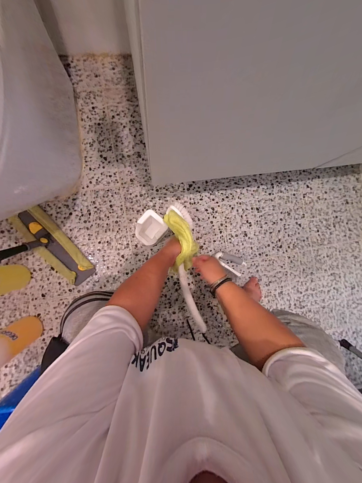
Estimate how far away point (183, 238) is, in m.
0.44
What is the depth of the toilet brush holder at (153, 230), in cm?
63.1
